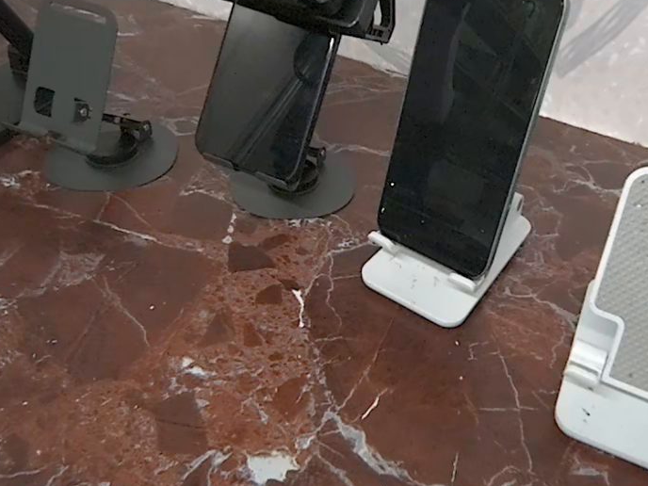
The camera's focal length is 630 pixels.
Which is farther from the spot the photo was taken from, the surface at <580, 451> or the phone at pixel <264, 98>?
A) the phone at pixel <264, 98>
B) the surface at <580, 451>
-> A
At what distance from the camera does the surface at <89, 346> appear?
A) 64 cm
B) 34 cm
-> B
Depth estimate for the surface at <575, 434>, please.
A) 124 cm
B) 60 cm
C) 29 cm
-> C
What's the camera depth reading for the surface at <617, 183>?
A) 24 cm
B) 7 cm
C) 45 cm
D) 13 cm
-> C
